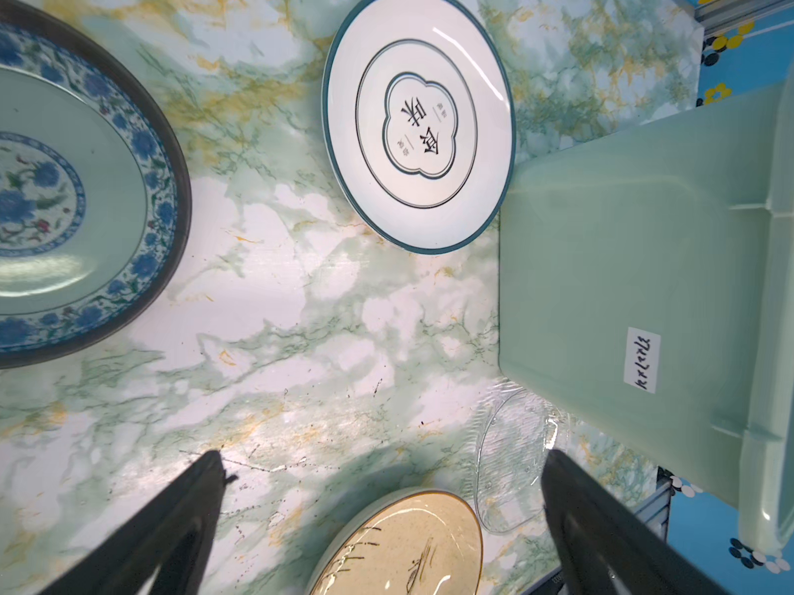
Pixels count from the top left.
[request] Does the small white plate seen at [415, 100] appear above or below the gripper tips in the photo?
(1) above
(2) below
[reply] 1
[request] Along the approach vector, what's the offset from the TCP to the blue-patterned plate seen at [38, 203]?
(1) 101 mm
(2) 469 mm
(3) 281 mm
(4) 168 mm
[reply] 1
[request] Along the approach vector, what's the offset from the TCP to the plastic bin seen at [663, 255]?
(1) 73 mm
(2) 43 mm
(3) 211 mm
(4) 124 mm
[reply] 4
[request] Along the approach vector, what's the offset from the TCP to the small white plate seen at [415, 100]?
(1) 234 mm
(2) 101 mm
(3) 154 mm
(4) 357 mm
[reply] 1
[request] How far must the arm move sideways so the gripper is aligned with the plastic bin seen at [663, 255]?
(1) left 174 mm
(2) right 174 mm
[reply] 2
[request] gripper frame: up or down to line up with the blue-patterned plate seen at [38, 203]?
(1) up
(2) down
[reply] 1
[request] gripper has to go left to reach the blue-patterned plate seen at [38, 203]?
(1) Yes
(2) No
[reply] 1
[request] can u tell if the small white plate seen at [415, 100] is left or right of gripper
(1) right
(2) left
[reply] 1
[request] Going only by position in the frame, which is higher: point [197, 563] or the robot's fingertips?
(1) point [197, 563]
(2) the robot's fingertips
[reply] 2
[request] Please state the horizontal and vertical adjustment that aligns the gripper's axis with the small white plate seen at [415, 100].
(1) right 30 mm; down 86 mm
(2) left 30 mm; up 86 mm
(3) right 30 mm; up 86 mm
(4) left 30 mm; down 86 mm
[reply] 3
